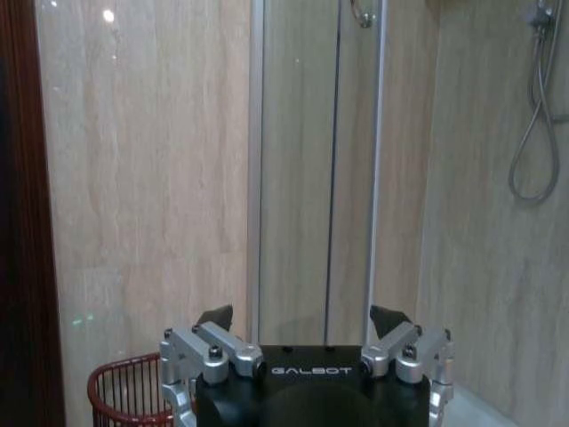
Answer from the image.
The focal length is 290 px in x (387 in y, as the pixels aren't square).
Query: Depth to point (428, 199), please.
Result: 1271 mm
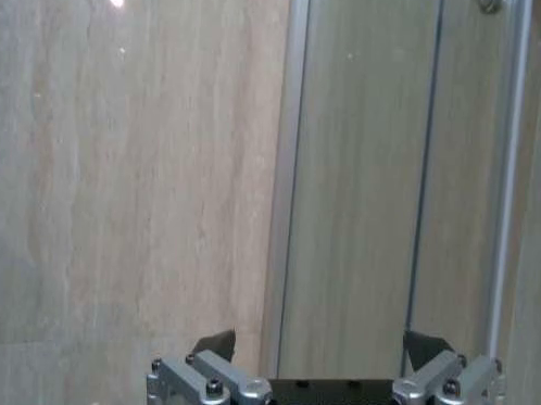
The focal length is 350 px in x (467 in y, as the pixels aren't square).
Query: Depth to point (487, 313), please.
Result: 352 mm
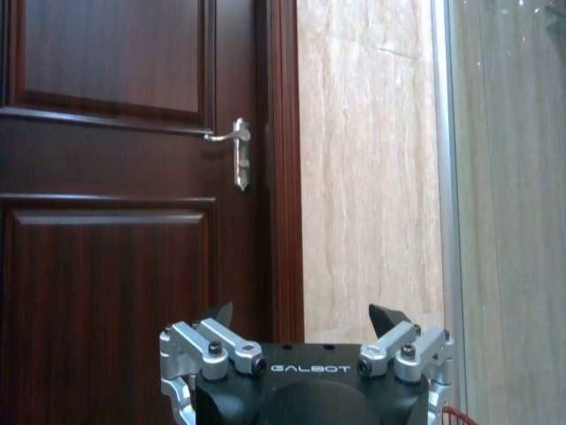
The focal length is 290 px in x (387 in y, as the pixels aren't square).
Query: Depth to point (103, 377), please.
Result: 651 mm
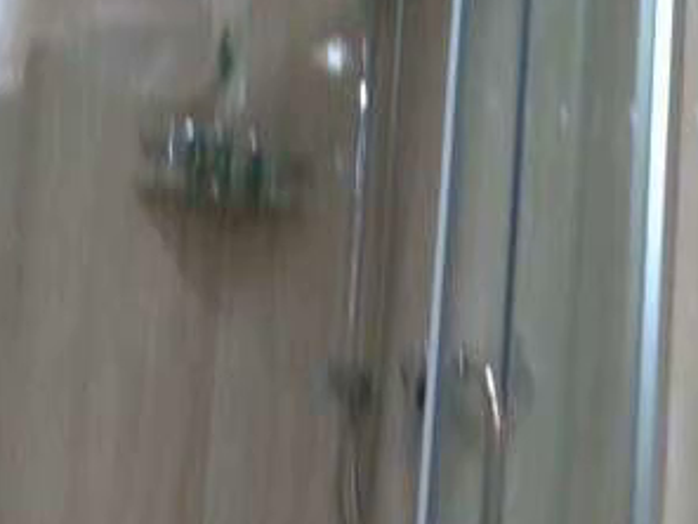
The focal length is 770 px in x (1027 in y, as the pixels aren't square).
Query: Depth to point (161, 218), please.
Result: 1442 mm
